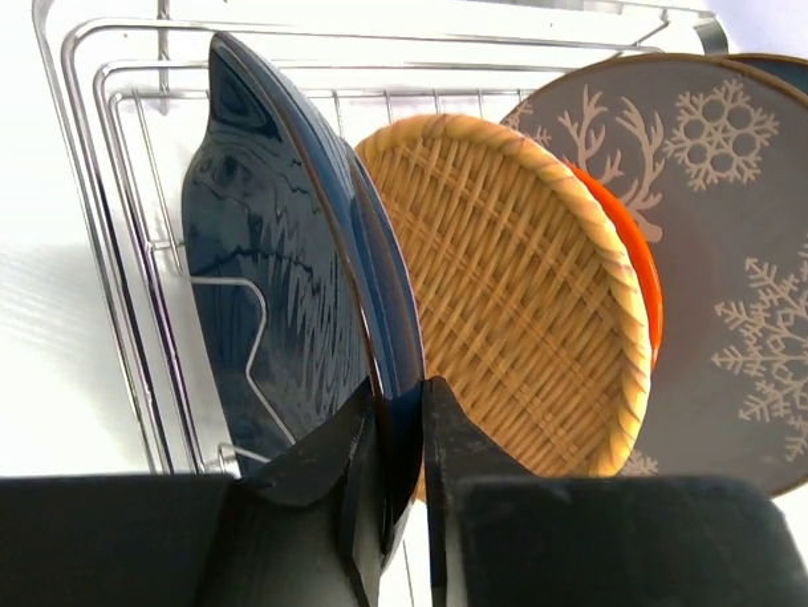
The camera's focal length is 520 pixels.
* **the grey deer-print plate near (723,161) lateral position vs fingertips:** right: 12.5 cm
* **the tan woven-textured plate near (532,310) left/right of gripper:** right
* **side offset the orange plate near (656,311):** right: 10.1 cm
